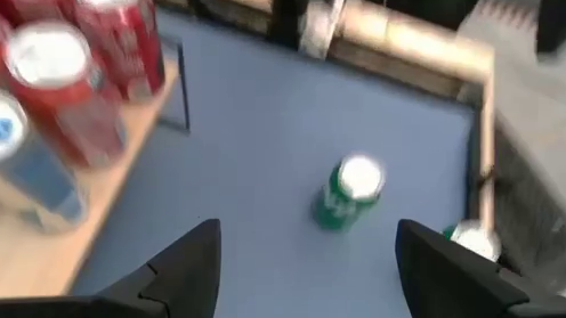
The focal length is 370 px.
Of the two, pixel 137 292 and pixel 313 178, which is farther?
pixel 313 178

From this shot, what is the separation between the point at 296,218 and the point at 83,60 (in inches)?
13.34

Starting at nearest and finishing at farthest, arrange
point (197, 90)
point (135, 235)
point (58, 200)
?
point (58, 200), point (135, 235), point (197, 90)

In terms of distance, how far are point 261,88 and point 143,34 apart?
310 mm

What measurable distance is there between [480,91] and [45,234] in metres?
0.704

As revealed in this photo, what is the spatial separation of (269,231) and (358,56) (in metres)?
0.369

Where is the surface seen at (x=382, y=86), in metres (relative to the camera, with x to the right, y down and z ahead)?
(0.178, -0.130, 0.668)

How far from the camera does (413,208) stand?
1.836ft

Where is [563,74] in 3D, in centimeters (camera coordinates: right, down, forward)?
(162.3, -48.9, 216.6)

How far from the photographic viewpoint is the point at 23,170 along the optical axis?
226 millimetres

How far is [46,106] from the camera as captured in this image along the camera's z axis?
0.256 metres

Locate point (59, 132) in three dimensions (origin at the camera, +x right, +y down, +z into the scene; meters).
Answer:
(-0.174, -0.021, 0.285)

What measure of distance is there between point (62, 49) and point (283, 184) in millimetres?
340

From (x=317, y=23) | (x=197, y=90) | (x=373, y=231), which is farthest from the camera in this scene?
(x=317, y=23)

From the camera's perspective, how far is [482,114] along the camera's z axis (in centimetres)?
65.7

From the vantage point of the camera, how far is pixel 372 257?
20.08 inches

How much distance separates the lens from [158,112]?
1.318 ft

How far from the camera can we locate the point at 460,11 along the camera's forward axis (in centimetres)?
180.4

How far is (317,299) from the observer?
0.463m

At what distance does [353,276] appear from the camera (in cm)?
49.0

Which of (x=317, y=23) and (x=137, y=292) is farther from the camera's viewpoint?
(x=317, y=23)

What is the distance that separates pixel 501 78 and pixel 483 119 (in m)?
1.676

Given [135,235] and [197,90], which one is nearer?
[135,235]
